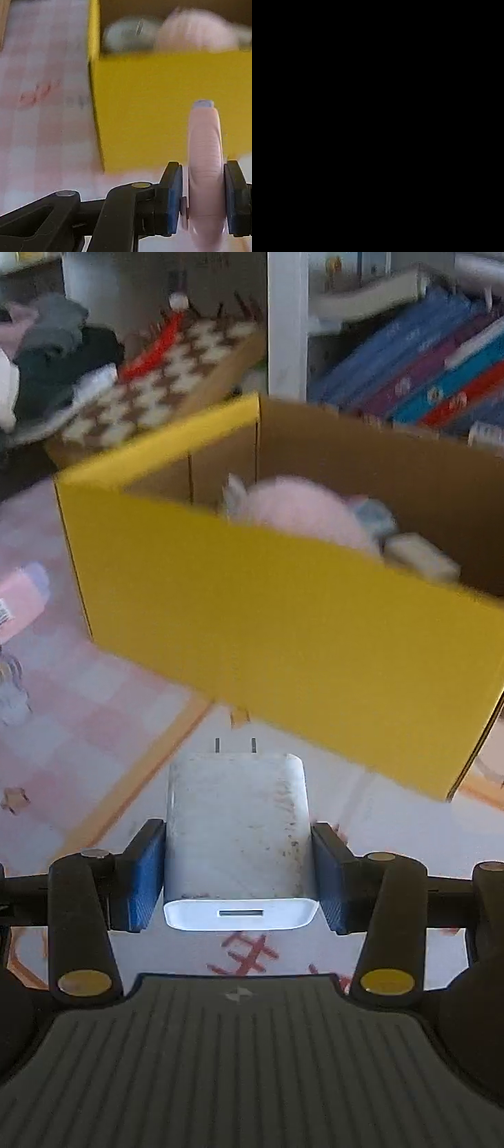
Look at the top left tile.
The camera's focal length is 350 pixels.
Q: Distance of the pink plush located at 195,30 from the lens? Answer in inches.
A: 11.3 inches
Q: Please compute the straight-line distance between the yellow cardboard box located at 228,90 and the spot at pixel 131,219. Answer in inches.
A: 7.1 inches
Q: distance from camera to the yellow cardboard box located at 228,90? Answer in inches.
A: 9.5 inches
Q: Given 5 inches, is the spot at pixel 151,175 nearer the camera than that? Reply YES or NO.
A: NO
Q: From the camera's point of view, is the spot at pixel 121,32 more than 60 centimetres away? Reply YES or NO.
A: NO
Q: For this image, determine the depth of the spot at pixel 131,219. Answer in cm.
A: 8.3 centimetres
